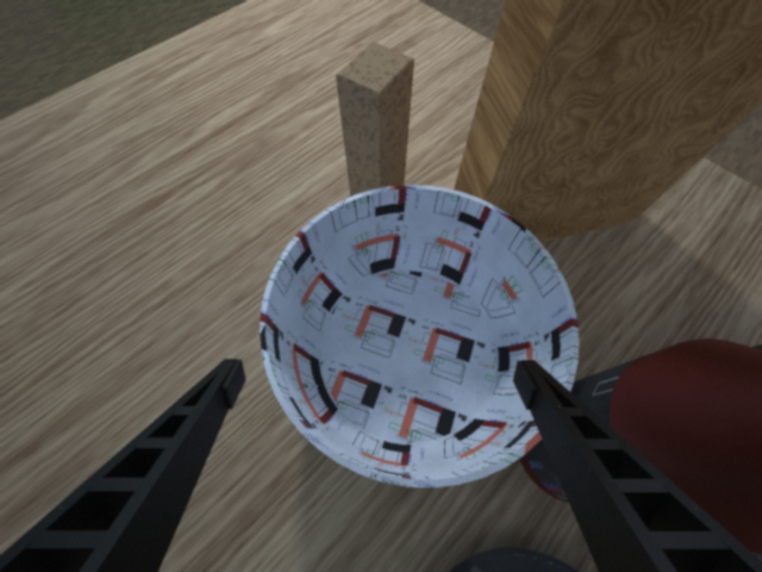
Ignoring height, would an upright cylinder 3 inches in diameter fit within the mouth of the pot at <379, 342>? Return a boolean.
true
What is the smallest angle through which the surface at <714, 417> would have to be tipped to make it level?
60°
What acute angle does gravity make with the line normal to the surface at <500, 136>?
90°
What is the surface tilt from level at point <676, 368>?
61°
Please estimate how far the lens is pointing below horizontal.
65°
